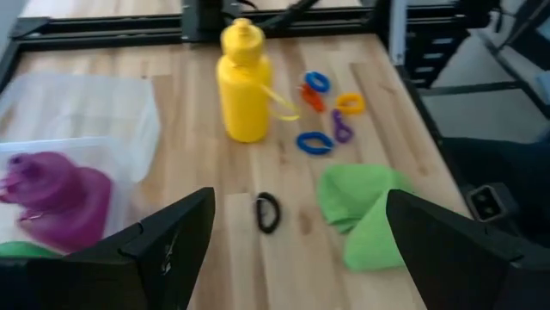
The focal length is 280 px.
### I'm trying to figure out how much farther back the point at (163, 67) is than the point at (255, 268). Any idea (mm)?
176

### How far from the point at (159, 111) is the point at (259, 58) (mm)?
235

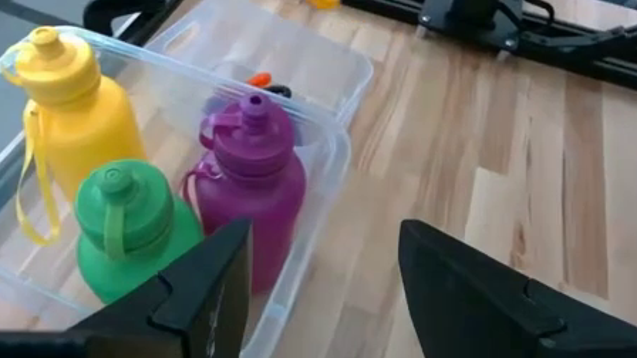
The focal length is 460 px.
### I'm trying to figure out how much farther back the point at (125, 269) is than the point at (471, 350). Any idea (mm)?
159

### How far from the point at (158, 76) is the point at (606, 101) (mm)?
529

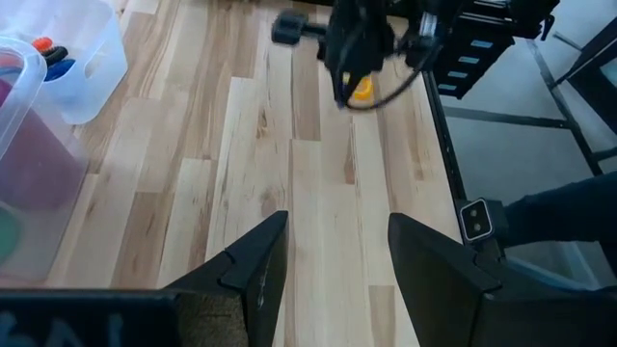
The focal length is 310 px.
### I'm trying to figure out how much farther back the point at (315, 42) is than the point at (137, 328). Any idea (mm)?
493

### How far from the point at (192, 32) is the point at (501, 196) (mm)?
1550

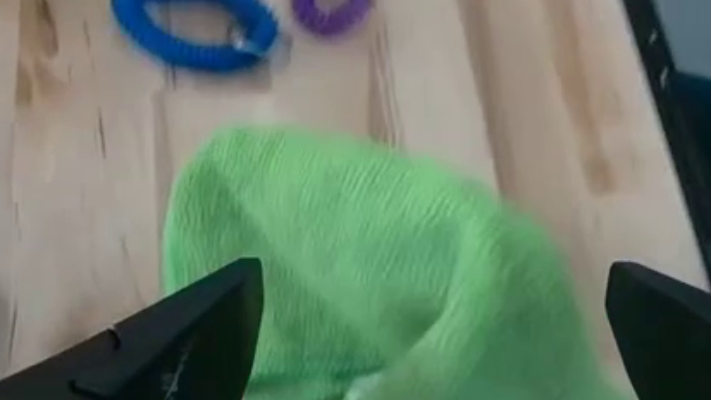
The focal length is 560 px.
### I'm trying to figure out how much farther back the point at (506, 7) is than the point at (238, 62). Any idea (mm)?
45

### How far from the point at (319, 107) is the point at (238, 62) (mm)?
35

